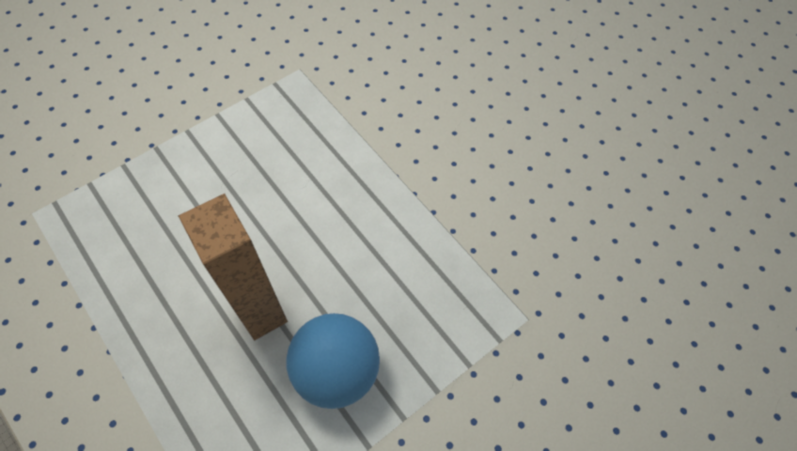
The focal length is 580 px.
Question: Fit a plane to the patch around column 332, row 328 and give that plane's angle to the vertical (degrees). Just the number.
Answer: 64

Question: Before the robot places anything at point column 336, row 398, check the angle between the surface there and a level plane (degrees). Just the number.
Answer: 68

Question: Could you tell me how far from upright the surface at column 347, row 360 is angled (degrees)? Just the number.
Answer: 65

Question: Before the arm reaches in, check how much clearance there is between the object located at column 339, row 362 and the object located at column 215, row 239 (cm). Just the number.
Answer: 2.3

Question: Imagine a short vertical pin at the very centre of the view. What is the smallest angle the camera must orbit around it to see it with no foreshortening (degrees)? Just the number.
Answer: 62

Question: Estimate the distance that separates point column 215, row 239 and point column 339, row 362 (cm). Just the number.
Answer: 11.8

